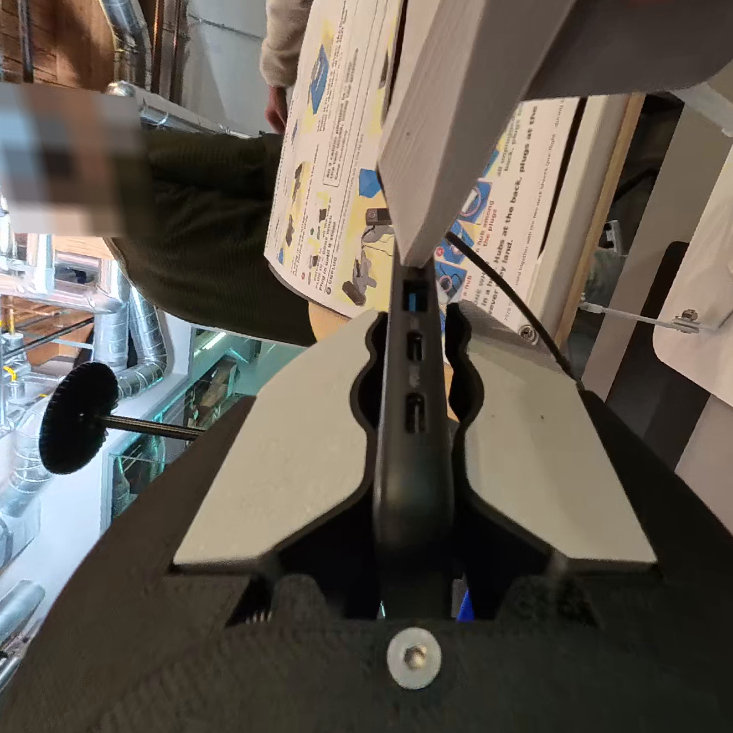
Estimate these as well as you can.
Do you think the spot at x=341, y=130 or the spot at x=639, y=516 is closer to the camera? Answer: The spot at x=639, y=516 is closer to the camera.
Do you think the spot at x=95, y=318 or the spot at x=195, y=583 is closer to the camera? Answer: The spot at x=195, y=583 is closer to the camera.
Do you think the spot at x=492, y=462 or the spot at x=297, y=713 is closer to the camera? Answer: The spot at x=297, y=713 is closer to the camera.
